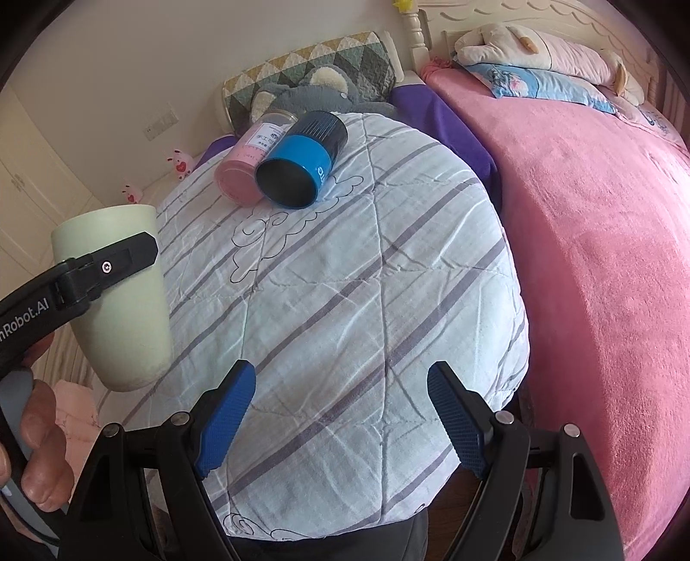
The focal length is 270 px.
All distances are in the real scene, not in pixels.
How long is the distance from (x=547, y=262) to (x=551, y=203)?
113 mm

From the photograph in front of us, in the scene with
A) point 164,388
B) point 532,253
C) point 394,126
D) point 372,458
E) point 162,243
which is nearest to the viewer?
point 372,458

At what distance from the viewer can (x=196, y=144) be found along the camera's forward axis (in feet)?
3.70

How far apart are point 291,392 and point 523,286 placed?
475mm

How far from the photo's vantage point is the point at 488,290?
160 mm

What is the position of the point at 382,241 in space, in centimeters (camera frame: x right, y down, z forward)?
(3.3, -4.2, 20.1)

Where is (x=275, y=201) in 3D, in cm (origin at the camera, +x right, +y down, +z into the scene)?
(-6.6, -9.8, 25.7)

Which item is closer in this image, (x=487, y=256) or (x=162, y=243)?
(x=487, y=256)

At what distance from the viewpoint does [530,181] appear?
1.236ft

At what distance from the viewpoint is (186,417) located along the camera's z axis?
0.07 m

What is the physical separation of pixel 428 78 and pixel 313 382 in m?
1.09

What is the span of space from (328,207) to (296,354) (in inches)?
5.50

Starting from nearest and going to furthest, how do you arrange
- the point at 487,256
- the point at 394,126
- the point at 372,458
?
the point at 372,458
the point at 487,256
the point at 394,126

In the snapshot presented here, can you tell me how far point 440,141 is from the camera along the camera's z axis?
1.535ft

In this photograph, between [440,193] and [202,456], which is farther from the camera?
[440,193]

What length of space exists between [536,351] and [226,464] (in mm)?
507

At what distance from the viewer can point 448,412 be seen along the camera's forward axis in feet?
0.30

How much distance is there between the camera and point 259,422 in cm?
15.7

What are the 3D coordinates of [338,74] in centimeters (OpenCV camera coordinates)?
(-0.4, -75.0, 67.0)

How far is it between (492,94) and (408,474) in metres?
0.95

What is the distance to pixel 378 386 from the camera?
14.9 cm

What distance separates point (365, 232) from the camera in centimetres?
21.0

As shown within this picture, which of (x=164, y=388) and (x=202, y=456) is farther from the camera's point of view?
(x=164, y=388)
